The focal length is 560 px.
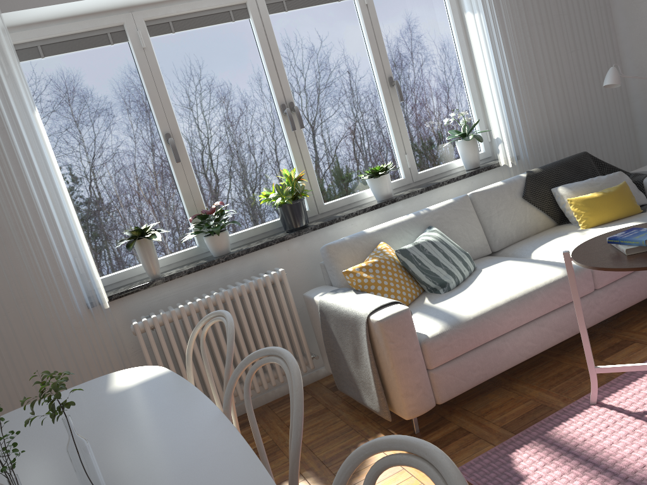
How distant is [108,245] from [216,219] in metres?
0.65

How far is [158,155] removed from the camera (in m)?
3.35

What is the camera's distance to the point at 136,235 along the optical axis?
3068 millimetres

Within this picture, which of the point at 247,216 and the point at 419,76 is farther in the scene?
the point at 419,76

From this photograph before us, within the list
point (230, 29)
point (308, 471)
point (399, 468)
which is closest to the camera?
point (399, 468)

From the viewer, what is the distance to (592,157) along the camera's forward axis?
389 centimetres

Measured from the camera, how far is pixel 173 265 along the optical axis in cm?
339

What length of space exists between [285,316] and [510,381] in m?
1.27

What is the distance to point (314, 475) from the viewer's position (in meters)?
2.48

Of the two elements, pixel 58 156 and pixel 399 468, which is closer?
pixel 399 468

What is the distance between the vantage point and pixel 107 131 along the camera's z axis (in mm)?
3237

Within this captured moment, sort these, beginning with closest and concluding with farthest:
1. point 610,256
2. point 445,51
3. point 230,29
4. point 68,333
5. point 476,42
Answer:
point 610,256 → point 68,333 → point 230,29 → point 476,42 → point 445,51

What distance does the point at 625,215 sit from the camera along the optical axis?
334 cm

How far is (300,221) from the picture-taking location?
3.44 m

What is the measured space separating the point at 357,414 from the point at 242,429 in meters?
0.69

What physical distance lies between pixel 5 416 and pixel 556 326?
2.41m

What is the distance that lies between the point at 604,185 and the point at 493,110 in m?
0.88

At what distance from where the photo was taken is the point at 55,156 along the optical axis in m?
3.14

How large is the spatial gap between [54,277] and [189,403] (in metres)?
1.65

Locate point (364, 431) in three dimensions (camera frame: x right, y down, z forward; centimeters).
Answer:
(20, 87, 273)

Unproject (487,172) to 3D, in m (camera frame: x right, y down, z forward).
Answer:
(1.16, -0.56, 3.96)

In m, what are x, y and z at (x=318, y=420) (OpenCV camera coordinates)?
(-0.03, 0.90, 2.98)
